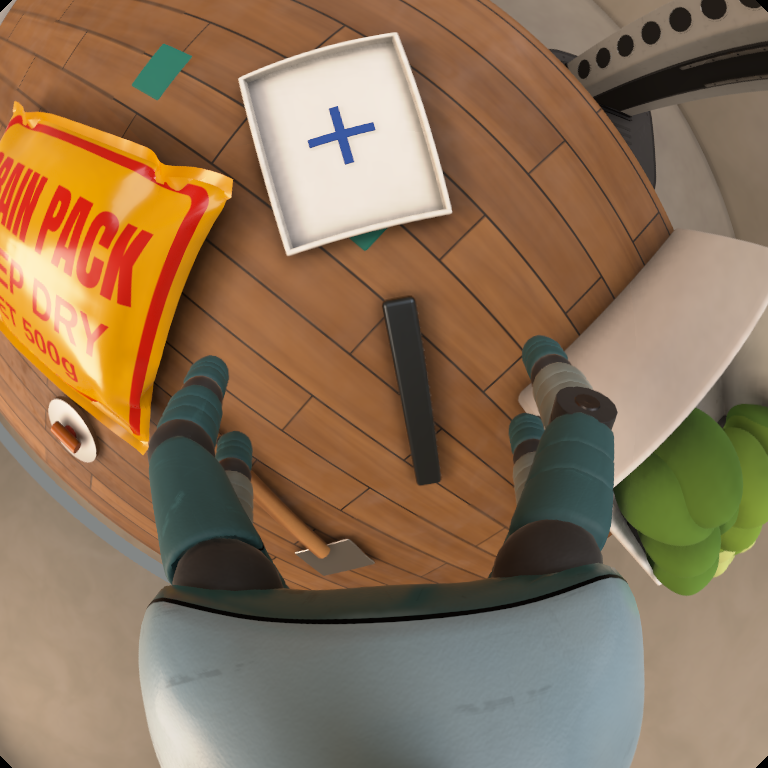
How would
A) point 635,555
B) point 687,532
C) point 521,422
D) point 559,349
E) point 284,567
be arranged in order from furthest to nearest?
1. point 284,567
2. point 635,555
3. point 687,532
4. point 521,422
5. point 559,349

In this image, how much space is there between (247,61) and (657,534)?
540 mm

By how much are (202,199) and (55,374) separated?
330 mm

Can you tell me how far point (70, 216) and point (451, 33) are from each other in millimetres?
382

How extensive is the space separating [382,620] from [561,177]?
1.103 feet

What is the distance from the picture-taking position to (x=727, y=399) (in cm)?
32.1

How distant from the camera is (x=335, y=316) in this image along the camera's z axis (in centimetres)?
28.7

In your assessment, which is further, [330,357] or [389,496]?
[389,496]

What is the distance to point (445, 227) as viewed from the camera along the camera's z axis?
251 mm

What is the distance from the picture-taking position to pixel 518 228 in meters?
0.250

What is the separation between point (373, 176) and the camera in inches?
8.84

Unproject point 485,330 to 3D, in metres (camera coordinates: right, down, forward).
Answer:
(0.097, -0.051, 0.295)

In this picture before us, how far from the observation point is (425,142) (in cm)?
21.1

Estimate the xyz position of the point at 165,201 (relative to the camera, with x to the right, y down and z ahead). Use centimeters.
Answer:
(-18.5, -15.5, 19.8)

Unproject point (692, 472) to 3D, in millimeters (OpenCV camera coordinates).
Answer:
(232, 66, 156)

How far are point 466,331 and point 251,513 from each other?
0.250 meters

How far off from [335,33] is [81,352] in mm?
387

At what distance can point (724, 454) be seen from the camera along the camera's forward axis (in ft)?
0.464

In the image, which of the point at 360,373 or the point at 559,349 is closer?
the point at 559,349

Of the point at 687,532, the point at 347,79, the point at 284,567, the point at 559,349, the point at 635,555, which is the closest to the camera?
the point at 559,349

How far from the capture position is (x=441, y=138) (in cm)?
21.4

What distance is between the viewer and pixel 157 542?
0.468m

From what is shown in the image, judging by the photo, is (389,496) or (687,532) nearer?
(687,532)
